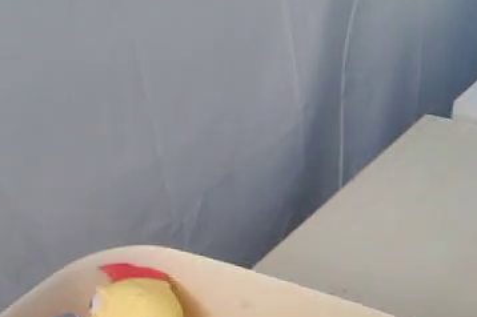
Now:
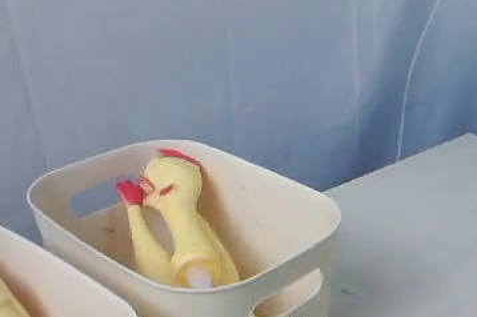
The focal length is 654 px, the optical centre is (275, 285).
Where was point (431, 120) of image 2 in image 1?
[373, 102]
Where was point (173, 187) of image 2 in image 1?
out of view
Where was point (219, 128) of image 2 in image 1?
[143, 178]
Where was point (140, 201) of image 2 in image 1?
out of view
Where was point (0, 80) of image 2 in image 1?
out of view
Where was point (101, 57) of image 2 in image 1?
out of view
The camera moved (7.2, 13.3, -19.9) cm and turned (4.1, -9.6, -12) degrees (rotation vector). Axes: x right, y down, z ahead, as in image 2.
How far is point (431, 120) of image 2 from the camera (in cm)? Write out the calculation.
Match in image 1: (373, 102)
Lens distortion: small
Without the rotation = (373, 102) rotated by (-4.1, 9.6, 12) degrees = (518, 181)
Parallax in x = 518 - 431 = 87 px
Pixels from centre = 518 - 275 = 243 px
Depth = (focal length × move right - pixels from centre × move ahead) / parallax = (654 × 7.2 - 243 × (-19.9)) / 87 = (4708.8 - (-4835.7)) / 87 = 9544.5 / 87 = 109.7 cm
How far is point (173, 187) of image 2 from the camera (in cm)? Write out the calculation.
Match in image 1: out of view, so can't triangulate
Depth ≈ 57.9 cm
